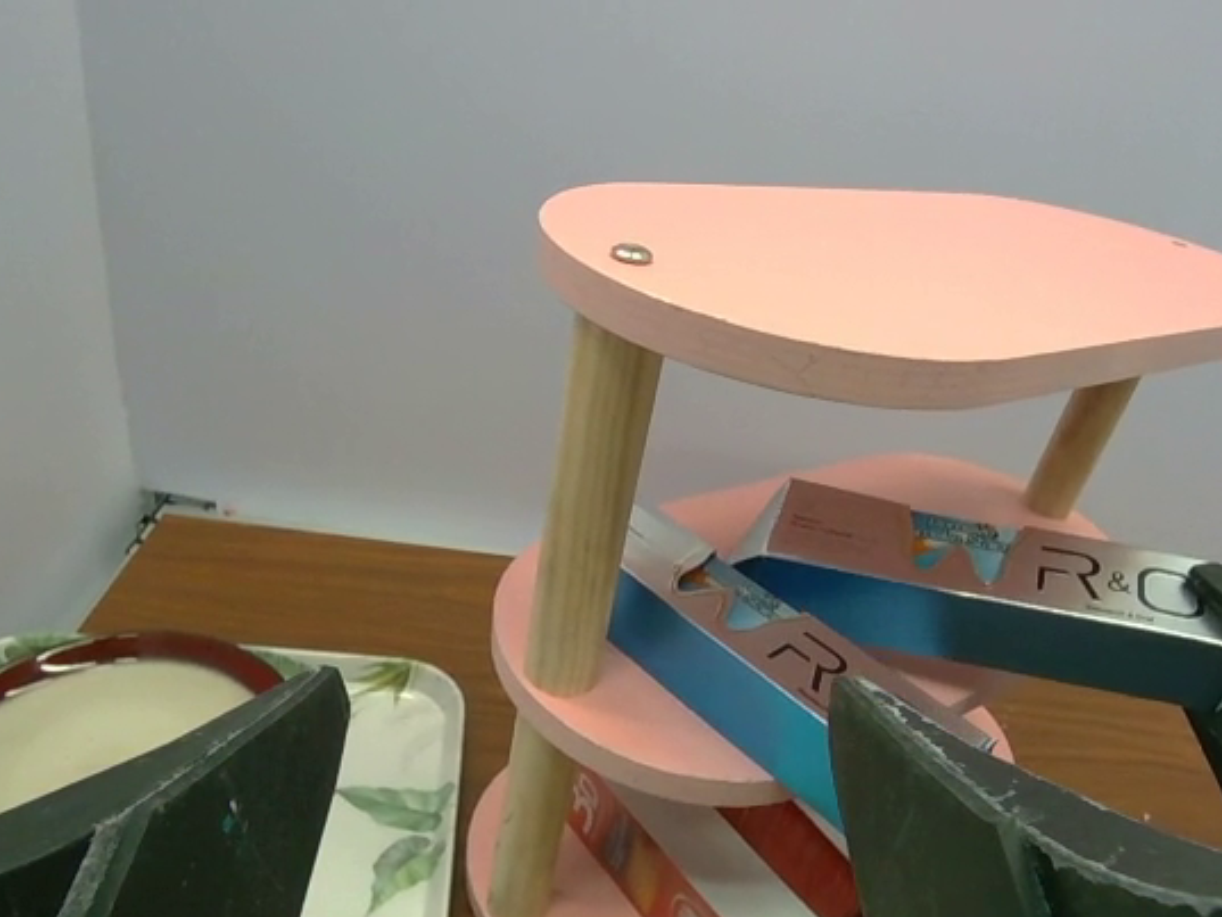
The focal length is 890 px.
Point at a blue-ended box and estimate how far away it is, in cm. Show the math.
Pixel: (752, 665)
Opposite edges: (733, 743), (817, 622)
Span in the image = √((817 - 733)² + (743 - 622)²) = 147 px
Physical span ≈ 5.7 cm
Distance from the camera = focal length · physical span / span in the image = 890 · 5.7 / 147 = 34.5 cm
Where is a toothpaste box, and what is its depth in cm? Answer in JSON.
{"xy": [1025, 601], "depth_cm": 34.2}
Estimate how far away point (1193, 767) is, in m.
0.68
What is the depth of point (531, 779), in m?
0.38
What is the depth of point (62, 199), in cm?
57.2
